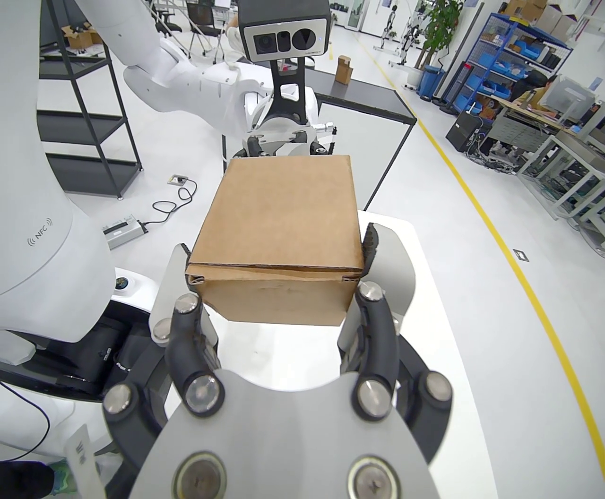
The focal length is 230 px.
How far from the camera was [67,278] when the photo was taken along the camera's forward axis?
0.973 ft

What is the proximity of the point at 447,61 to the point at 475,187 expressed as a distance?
300.9 cm

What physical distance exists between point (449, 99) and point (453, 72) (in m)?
0.455

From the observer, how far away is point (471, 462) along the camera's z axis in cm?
36.8

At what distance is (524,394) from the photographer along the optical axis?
110.6cm

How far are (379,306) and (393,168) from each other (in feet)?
8.446

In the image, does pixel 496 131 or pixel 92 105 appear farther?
pixel 496 131

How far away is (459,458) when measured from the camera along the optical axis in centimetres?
37.2

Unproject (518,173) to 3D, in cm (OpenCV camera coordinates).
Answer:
(310.5, -97.4, 278.9)

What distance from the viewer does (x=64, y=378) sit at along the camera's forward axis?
66.9 centimetres

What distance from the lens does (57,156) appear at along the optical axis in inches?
56.26

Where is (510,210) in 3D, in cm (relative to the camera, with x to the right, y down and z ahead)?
(235.8, -37.6, 223.7)

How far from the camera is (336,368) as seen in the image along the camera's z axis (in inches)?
17.53

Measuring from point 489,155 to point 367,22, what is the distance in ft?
12.724

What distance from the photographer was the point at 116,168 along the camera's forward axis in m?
1.465

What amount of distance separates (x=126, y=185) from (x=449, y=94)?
17.550ft

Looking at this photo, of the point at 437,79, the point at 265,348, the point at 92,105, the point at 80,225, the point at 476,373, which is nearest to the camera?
the point at 80,225

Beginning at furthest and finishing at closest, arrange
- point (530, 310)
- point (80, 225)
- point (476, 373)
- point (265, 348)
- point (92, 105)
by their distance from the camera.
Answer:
point (92, 105) > point (530, 310) > point (476, 373) > point (265, 348) > point (80, 225)

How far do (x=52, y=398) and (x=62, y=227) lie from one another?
60.7cm

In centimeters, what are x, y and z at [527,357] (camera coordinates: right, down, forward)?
(145.8, 68.0, 124.1)

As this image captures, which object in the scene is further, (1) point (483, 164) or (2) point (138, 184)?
(1) point (483, 164)

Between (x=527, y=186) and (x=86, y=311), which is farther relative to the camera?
(x=527, y=186)

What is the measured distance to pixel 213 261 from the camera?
0.105 m
